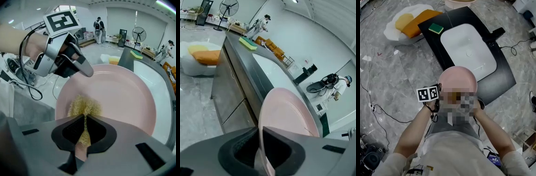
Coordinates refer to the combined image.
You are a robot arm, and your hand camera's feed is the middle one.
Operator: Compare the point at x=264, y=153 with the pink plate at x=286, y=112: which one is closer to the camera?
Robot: That would be the point at x=264, y=153.
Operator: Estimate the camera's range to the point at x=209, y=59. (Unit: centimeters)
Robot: Maybe 54.6 centimeters.
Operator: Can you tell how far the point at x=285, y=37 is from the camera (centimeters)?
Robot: The depth is 297.5 centimeters.
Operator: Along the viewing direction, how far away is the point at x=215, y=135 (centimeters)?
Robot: I'd say 44.7 centimeters.
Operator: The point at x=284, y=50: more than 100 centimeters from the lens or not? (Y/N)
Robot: Y.
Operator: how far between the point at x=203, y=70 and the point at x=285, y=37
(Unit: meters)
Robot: Looks like 3.618 meters.
